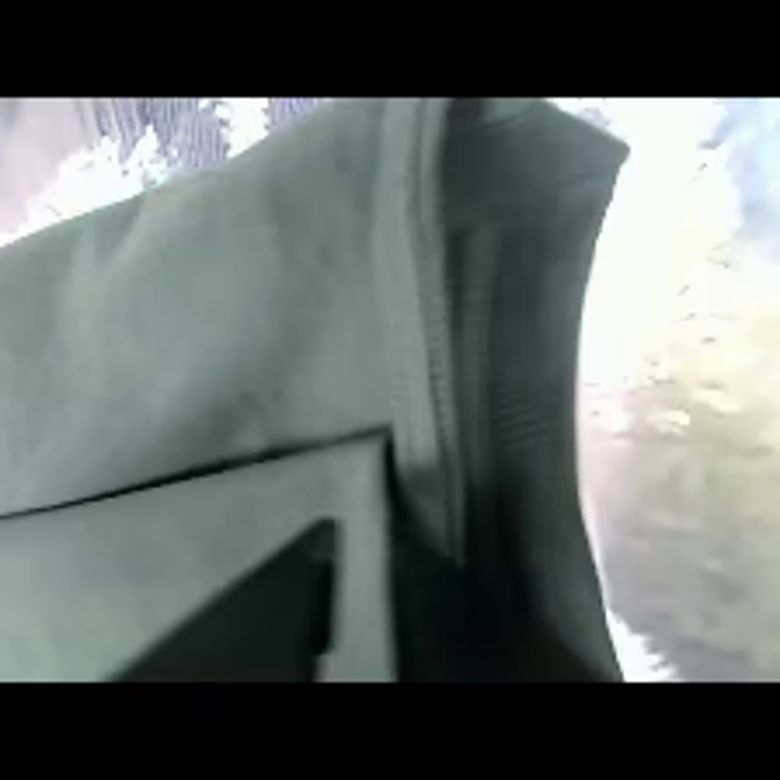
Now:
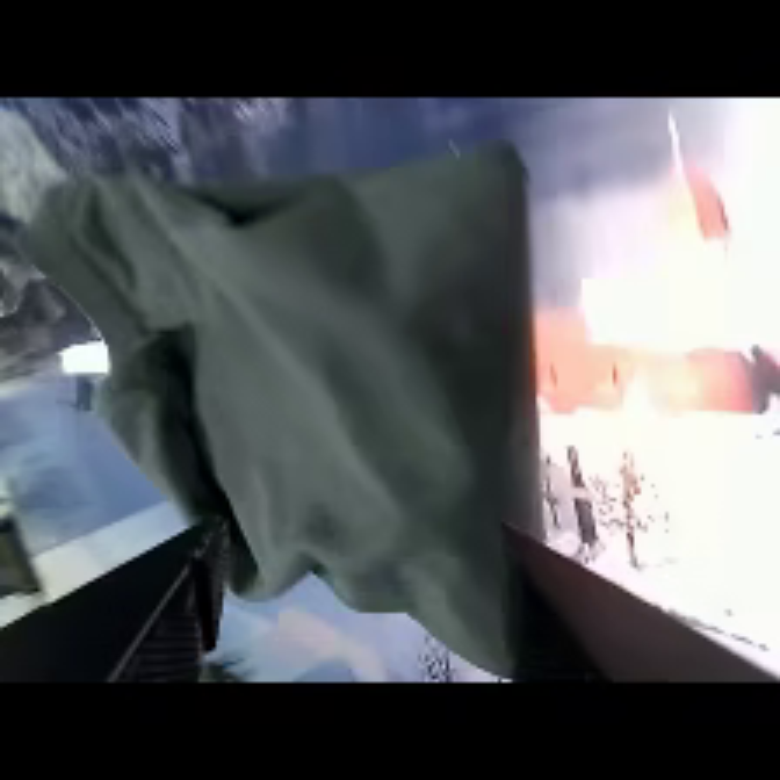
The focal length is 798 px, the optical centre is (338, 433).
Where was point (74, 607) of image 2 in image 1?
on the gripper
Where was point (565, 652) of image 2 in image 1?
on the gripper
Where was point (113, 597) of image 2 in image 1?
on the gripper
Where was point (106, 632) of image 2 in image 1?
on the gripper
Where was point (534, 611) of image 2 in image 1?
on the gripper
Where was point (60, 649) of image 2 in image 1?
on the gripper
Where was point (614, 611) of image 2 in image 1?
on the gripper
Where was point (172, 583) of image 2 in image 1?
on the gripper
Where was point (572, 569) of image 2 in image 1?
on the gripper
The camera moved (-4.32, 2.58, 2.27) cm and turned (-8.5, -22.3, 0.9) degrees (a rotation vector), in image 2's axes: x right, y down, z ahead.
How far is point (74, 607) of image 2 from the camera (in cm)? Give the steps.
Same point in image 1: it moves with the camera, so can't triangulate
Depth by eye ≈ 14.0 cm
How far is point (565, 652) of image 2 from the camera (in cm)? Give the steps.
Same point in image 1: it moves with the camera, so can't triangulate
Depth by eye ≈ 14.9 cm
